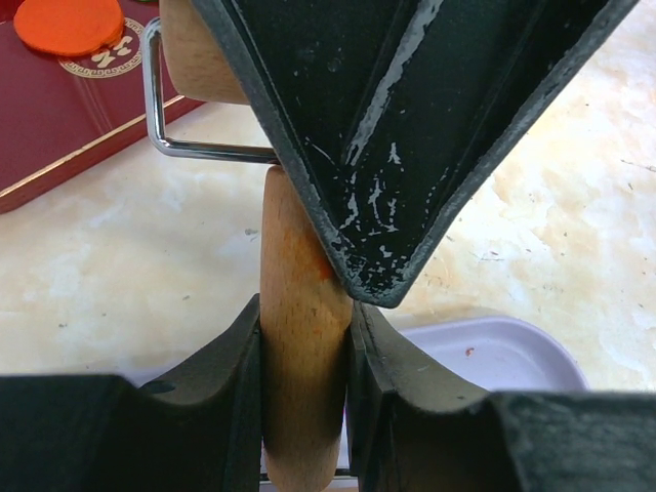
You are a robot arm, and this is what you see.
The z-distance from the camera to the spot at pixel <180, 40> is 7.3 centimeters.
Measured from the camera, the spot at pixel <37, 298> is 19.2 centimeters away.
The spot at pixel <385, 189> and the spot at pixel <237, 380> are 4.6 centimeters apart.
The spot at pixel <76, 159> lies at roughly 21.0 centimeters from the camera.
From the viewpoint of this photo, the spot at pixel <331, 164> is 8.5 centimeters away.
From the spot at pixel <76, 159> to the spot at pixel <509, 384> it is 22.7 centimeters.
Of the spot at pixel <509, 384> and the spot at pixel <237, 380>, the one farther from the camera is the spot at pixel <509, 384>.
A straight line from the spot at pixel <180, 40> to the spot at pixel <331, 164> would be 3.4 centimeters long.
